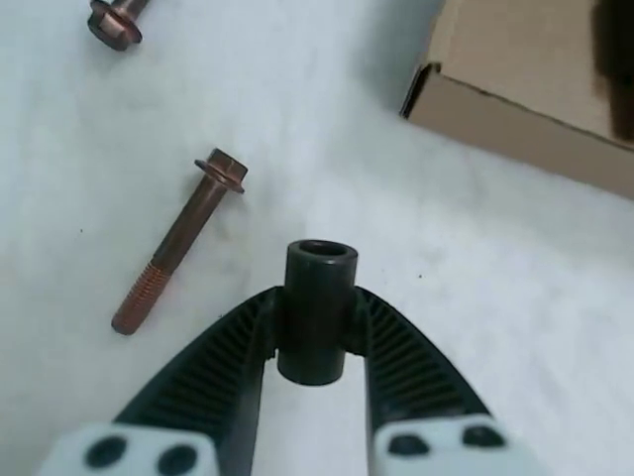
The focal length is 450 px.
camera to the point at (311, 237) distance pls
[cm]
17.4

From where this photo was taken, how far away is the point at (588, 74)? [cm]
17.7

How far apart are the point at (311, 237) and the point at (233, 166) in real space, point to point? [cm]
4.0

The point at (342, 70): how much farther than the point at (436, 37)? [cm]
4.5

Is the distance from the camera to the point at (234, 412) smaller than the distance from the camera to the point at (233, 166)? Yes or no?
yes

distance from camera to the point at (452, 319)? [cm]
16.9

